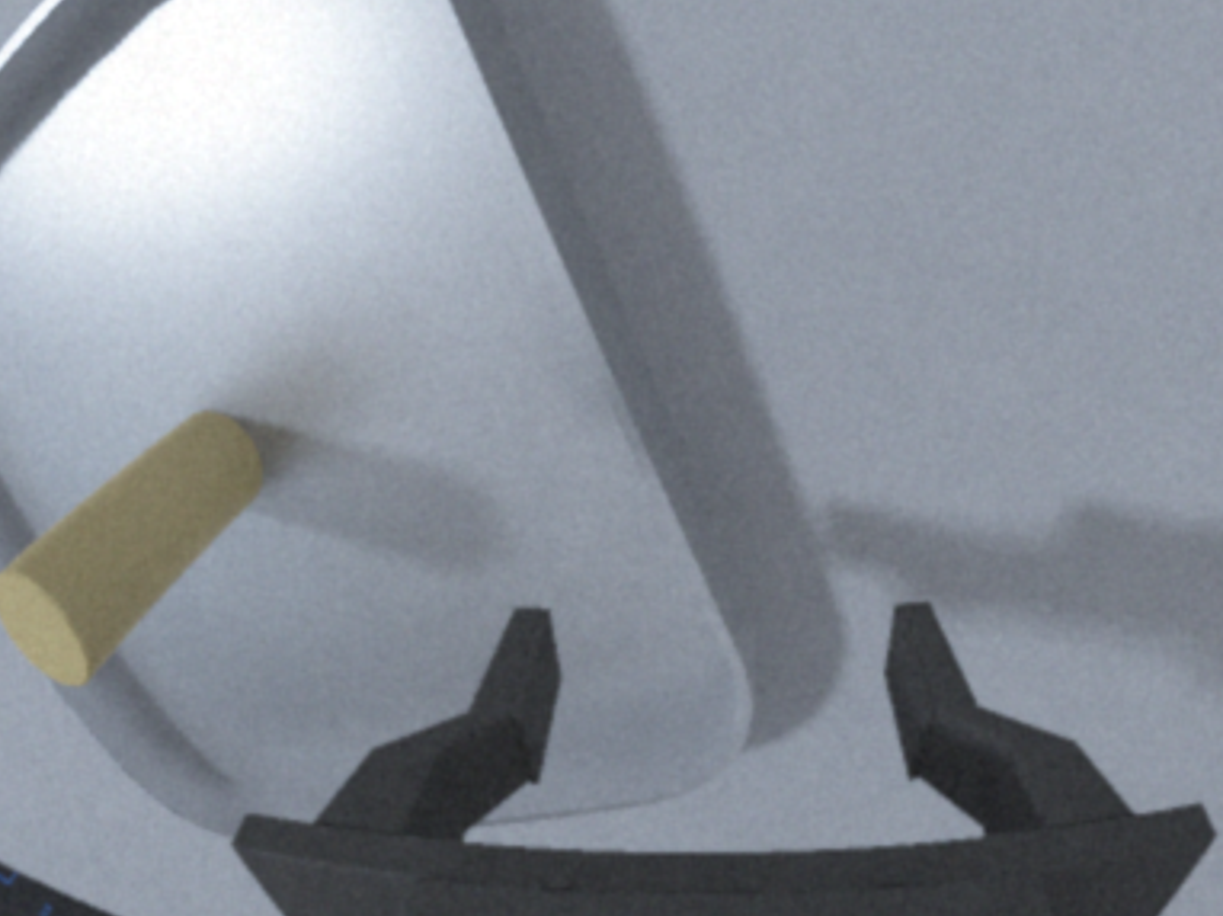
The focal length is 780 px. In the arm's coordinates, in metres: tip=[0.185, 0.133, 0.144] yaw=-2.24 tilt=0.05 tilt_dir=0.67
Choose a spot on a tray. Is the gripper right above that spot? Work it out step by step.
Tray: at (344, 318)
Going straight down, the gripper lands at: (733, 478)
Offset right in the picture ≈ -0.083 m
Offset up in the picture ≈ 0.040 m
Picture right, in the arm's axes = (cos(yaw), sin(yaw)) = (cos(-2.24), sin(-2.24)) = (-0.620, -0.784)
Picture up, in the arm's axes = (-sin(yaw), cos(yaw)) = (0.784, -0.620)
Move = offset right × picture right + offset up × picture up = -0.083 × (-0.620, -0.784) + 0.040 × (0.784, -0.620) = (0.083, 0.040) m
New position = tip + move = (0.185, 0.133) + (0.083, 0.040) = (0.268, 0.173) m
Length of the move = √(0.083² + 0.040²) = 0.092 m
Lined up (within 0.02 m)? 0.092 ≥ 0.02, so no
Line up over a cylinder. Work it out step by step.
Cylinder: at (126, 546)
Going straight down, the gripper lands at: (733, 478)
Offset right in the picture ≈ -0.117 m
Offset up in the picture ≈ 0.014 m (as if seen from straight overhead; perspective puts the point's pixel below the landing spot)
Picture right, in the arm's axes = (cos(yaw), sin(yaw)) = (cos(-2.24), sin(-2.24)) = (-0.620, -0.784)
Picture up, in the arm's axes = (-sin(yaw), cos(yaw)) = (0.784, -0.620)
Move = offset right × picture right + offset up × picture up = -0.117 × (-0.620, -0.784) + 0.014 × (0.784, -0.620) = (0.084, 0.083) m
New position = tip + move = (0.185, 0.133) + (0.084, 0.083) = (0.269, 0.216) m
Length of the move = √(0.084² + 0.083²) = 0.118 m
Lined up before moving (within 0.02 m)? 0.118 ≥ 0.02, so no
